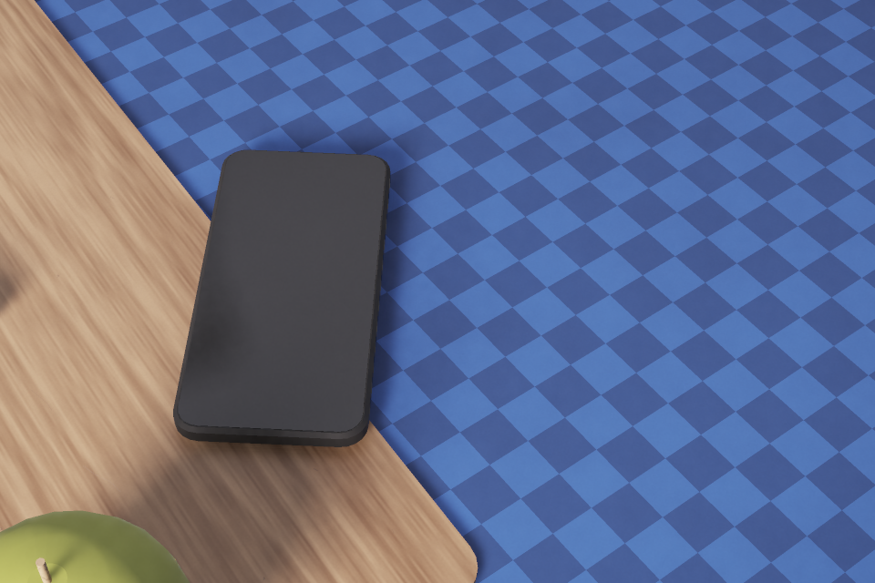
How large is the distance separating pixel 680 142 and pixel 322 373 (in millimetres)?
202

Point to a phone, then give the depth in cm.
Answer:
[287, 301], 54.4 cm

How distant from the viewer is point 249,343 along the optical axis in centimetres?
53.0

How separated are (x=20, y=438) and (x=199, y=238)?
112 millimetres

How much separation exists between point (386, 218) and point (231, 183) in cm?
6.6

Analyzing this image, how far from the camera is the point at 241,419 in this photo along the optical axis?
1.666 ft

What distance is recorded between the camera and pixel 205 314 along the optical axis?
0.539 meters

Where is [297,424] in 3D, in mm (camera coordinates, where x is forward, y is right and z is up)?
(507, -50, -47)

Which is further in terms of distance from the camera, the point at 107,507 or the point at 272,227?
the point at 272,227

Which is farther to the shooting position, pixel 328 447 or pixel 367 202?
pixel 367 202

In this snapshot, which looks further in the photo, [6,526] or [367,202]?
[367,202]

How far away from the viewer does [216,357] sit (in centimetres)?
52.6

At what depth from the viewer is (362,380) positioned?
0.520 meters

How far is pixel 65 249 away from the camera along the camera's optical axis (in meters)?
0.571

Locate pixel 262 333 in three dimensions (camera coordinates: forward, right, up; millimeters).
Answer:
(533, -65, -16)

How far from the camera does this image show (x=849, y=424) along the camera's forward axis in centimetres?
52.4

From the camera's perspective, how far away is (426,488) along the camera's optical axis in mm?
503
